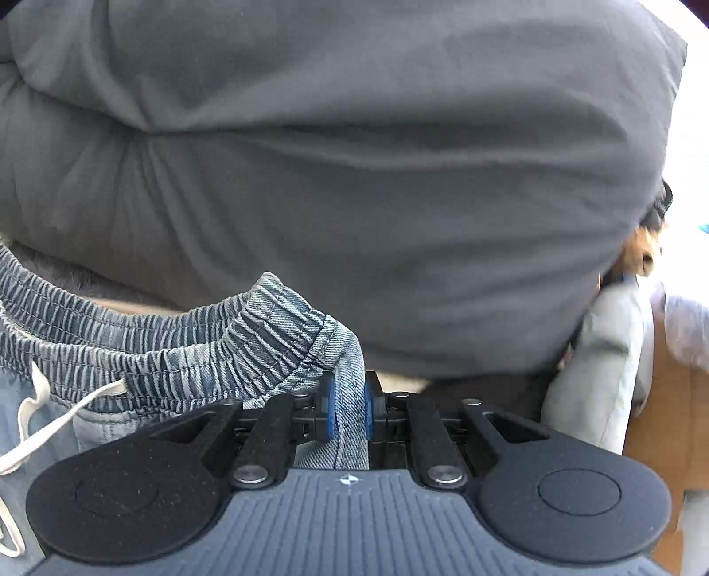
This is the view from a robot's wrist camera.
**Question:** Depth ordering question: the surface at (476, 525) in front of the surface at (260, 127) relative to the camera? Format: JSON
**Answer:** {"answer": true}

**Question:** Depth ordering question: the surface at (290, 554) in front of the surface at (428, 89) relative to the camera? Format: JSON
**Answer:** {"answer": true}

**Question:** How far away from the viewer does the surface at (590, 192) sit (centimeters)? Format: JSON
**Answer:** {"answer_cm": 17.4}

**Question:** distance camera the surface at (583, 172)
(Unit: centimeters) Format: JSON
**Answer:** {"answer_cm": 16.5}

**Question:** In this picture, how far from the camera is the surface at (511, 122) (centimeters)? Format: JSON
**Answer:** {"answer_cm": 15.6}

